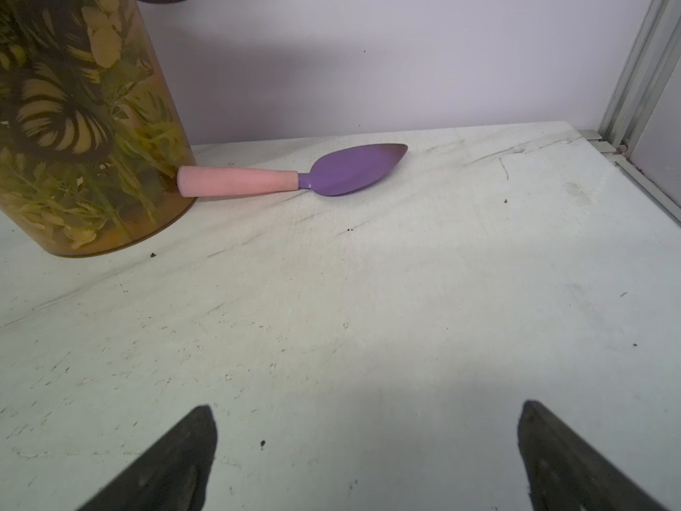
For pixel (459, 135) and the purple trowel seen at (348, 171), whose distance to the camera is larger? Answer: Pixel (459, 135).
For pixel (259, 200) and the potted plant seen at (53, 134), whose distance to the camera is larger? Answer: Pixel (259, 200).
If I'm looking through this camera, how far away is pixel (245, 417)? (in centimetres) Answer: 17.7 centimetres.
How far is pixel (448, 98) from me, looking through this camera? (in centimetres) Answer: 35.9 centimetres.
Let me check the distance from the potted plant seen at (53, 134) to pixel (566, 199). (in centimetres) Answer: 39.0 centimetres.
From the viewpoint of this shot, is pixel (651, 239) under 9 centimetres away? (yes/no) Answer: No.
